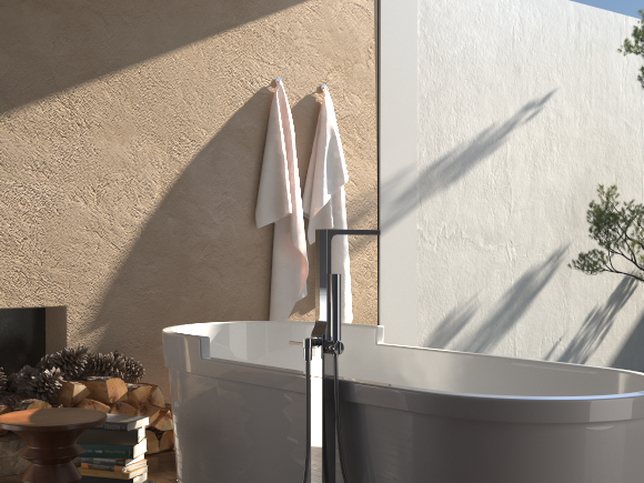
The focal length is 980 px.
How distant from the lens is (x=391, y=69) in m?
6.53

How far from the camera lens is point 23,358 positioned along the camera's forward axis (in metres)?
5.11

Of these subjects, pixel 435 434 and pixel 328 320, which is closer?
pixel 435 434

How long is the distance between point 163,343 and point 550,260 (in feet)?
15.0

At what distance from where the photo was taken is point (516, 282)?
7.38m

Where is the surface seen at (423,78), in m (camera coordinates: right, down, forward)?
(0.69, -1.11, 6.74)

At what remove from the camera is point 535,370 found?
3.43 m

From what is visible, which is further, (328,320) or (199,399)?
(199,399)

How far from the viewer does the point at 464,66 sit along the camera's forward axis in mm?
7014

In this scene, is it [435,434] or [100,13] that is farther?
[100,13]

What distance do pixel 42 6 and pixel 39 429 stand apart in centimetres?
254

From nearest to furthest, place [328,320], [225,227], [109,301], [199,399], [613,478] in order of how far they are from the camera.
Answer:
[613,478] < [328,320] < [199,399] < [109,301] < [225,227]

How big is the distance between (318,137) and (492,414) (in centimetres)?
371

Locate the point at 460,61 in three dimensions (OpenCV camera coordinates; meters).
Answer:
(0.97, -1.27, 6.98)

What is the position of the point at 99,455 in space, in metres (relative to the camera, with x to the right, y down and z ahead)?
(-0.91, 0.88, 3.98)

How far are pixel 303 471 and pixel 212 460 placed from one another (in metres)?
0.72

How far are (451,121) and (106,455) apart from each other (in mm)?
3846

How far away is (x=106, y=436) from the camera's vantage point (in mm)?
3978

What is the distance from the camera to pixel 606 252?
8124mm

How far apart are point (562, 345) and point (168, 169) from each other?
12.4 feet

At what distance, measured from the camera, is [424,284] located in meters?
6.73

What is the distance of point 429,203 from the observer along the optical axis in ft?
22.2

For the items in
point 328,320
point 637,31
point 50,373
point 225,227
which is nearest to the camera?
point 328,320
